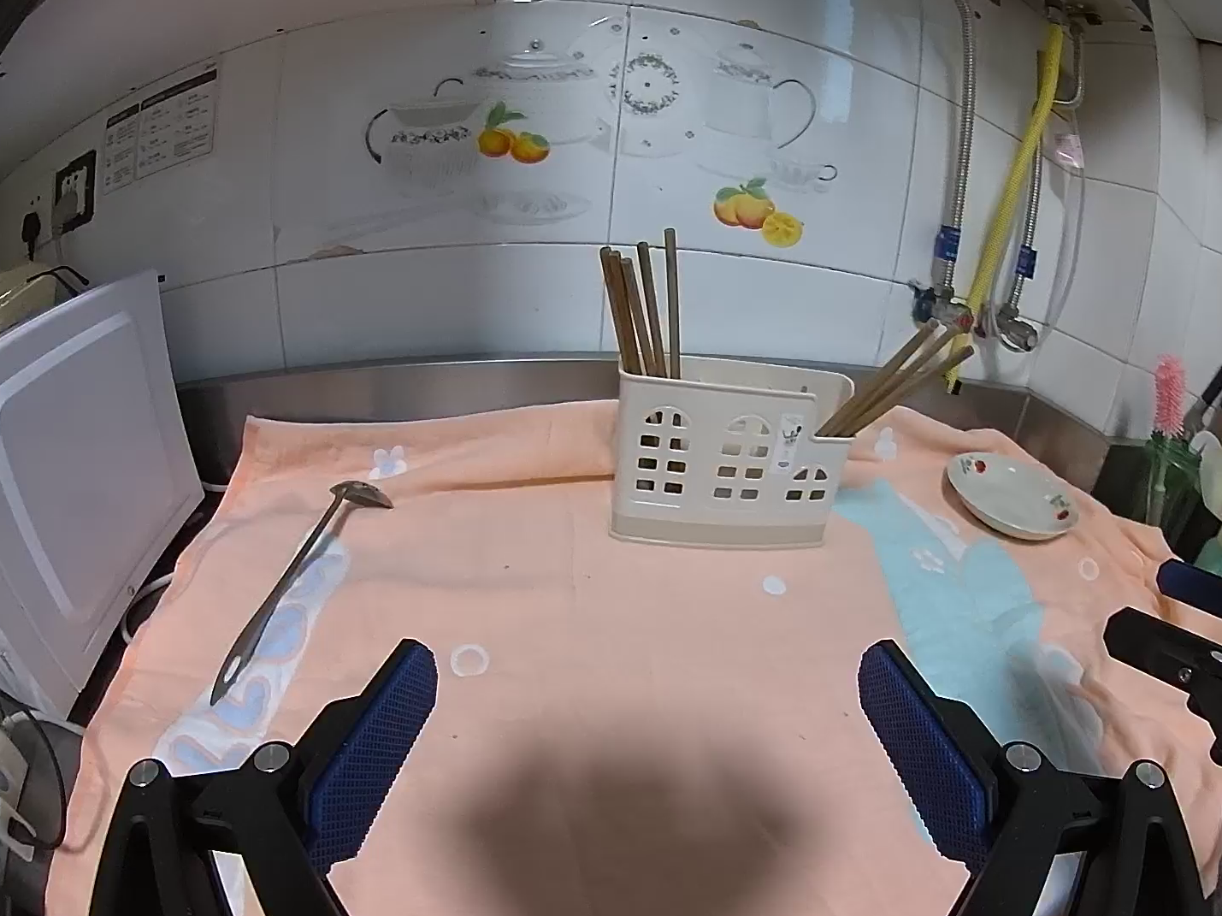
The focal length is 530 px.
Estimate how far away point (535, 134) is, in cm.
38.1
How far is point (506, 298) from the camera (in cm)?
46.0
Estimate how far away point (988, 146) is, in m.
0.443
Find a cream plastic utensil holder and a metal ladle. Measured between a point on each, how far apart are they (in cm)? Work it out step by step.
Cream plastic utensil holder: at (720, 458), depth: about 40.0 cm
Metal ladle: at (359, 493), depth: about 40.3 cm
Gap in the image plane: about 30.3 cm
Depth gap = 40.3 - 40.0 = 0.3 cm
Straight-line distance = sqrt(gap in the image plane^2 + depth gap^2) = sqrt(30.3^2 + 0.3^2) = 30.3 cm
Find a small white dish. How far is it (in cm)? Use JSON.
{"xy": [1015, 497], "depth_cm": 55.1}
